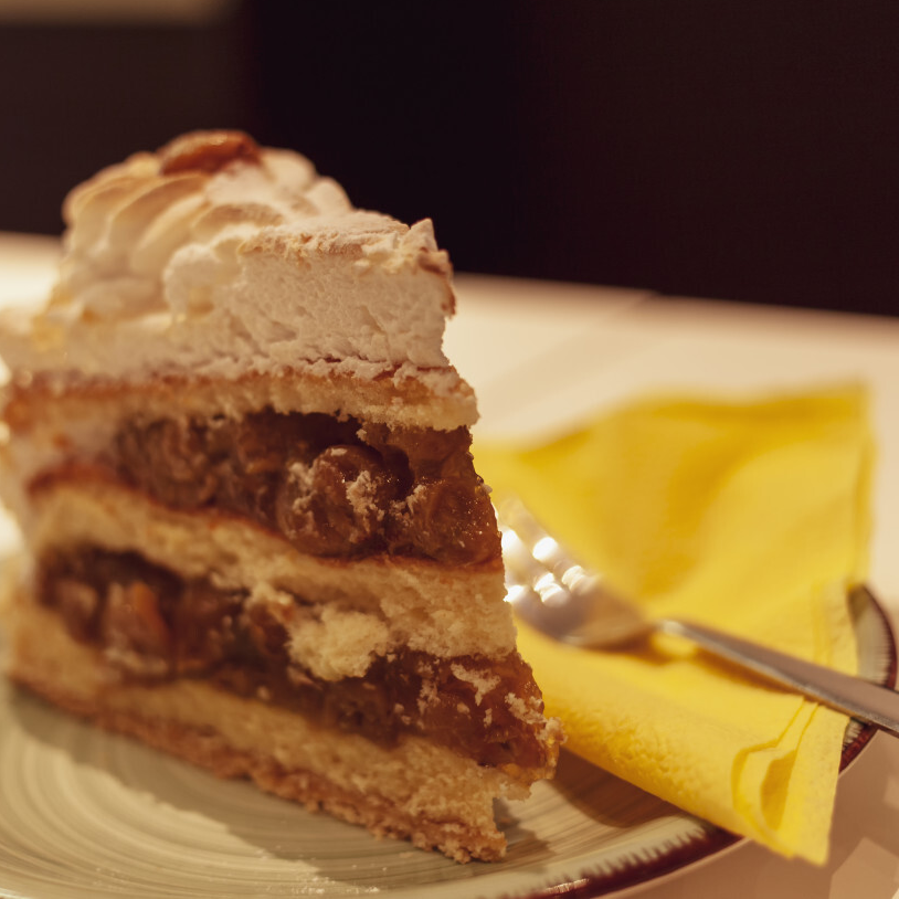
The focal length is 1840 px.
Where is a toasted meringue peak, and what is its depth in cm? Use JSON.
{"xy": [232, 275], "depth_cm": 28.3}
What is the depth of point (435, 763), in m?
0.276
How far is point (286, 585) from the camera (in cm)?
29.0
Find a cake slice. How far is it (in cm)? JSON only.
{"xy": [262, 500], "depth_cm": 28.7}
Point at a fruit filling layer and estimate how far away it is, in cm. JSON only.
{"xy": [267, 673], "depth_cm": 29.9}
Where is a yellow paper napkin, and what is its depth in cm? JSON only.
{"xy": [722, 570], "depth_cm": 32.4}
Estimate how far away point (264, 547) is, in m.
0.291
